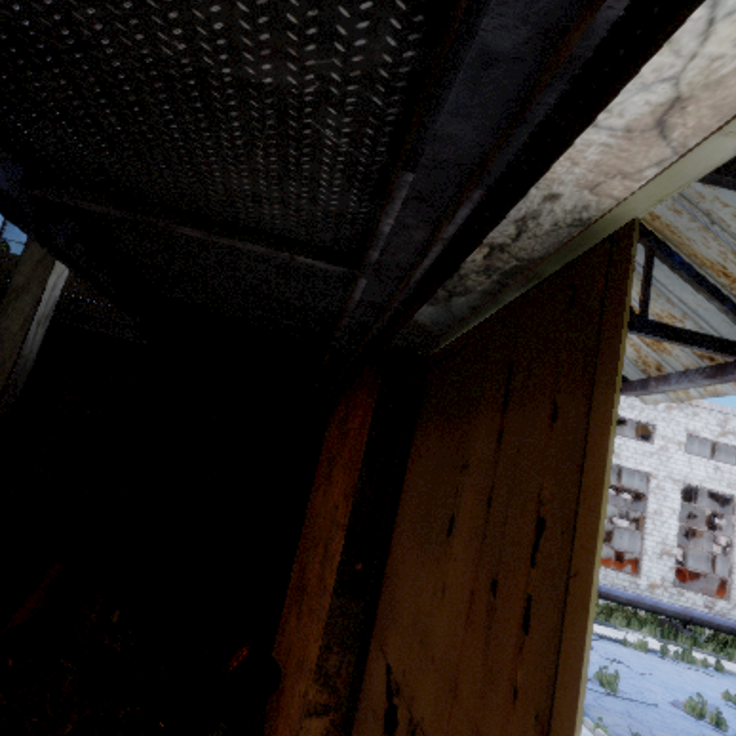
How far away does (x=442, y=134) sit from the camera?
61.5 inches

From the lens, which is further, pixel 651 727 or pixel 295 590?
pixel 651 727

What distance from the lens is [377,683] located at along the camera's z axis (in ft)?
12.2

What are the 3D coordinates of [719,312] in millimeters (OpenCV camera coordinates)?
(1816, -321, 3392)

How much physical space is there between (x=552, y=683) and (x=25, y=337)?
7.27 meters

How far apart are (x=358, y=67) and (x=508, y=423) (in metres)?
1.48

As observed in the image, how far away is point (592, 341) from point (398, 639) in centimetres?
221

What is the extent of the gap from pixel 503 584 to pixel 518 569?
0.13 meters

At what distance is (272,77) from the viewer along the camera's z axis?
1621 millimetres

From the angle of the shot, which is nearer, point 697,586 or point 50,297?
point 50,297

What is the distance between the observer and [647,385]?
14.2 ft

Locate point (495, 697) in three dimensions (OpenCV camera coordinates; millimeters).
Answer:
(368, 970, 2073)

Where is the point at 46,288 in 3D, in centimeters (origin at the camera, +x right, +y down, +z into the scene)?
(-408, -102, 726)

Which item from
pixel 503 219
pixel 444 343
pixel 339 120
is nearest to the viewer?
pixel 339 120

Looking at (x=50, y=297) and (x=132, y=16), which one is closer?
(x=132, y=16)

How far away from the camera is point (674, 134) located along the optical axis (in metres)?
1.37

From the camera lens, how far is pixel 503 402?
8.52 feet

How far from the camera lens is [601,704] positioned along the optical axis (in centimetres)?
1488

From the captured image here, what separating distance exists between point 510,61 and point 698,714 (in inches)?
735

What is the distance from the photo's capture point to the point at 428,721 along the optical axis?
266cm

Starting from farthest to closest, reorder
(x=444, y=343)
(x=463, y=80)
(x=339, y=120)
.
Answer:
(x=444, y=343) → (x=339, y=120) → (x=463, y=80)

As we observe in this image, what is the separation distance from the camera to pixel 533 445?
7.16 feet

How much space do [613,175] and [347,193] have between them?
3.34ft
